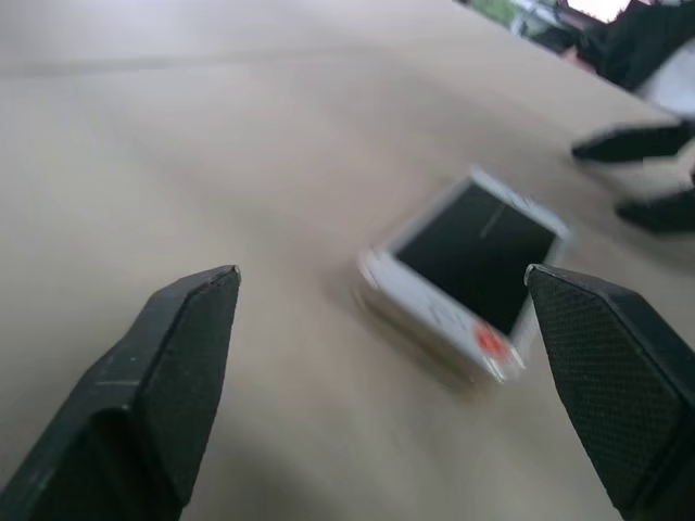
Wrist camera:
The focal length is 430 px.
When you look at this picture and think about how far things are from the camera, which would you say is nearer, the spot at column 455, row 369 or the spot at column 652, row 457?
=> The spot at column 652, row 457
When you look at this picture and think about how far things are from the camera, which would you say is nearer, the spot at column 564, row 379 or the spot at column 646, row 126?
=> The spot at column 564, row 379
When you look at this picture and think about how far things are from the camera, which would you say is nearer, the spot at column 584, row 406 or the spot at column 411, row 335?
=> The spot at column 584, row 406
